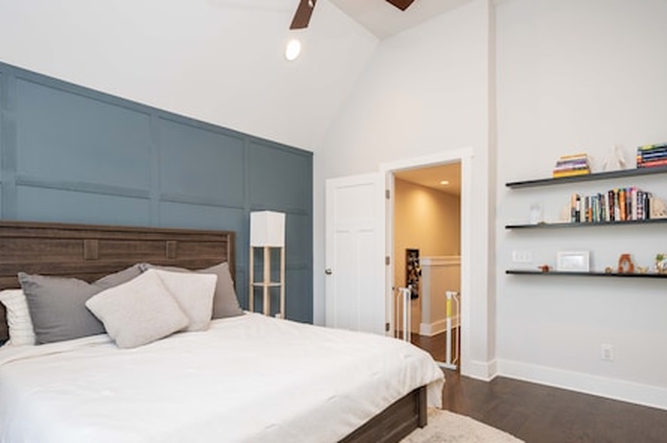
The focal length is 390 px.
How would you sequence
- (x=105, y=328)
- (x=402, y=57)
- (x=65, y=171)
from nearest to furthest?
(x=105, y=328), (x=65, y=171), (x=402, y=57)

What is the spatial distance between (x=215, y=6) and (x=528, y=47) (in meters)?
2.81

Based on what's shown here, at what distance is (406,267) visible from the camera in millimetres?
6147

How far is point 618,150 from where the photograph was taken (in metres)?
3.23

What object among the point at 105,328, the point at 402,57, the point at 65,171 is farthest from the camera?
the point at 402,57

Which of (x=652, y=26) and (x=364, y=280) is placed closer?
(x=652, y=26)

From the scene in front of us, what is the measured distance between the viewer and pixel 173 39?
334 cm

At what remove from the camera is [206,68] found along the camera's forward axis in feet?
12.0

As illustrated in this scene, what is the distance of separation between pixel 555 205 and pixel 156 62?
364 cm

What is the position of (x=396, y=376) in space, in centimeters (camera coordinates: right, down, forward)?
(36, 91, 219)

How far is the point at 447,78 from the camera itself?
160 inches

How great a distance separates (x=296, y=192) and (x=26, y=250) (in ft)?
9.47

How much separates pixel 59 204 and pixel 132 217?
551mm

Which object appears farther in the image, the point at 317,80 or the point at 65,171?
the point at 317,80

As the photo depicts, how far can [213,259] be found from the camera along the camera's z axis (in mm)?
3864

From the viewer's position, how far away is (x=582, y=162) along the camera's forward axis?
3338 mm

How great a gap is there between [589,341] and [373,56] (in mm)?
3677

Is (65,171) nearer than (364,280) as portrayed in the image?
Yes

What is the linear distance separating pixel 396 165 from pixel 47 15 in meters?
3.18

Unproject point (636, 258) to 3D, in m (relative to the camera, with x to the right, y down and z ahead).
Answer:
(2.38, 0.31, 3.12)

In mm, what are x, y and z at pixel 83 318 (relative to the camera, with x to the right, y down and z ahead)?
(-1626, 635, 2451)

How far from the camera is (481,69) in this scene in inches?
151

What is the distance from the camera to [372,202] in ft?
14.8
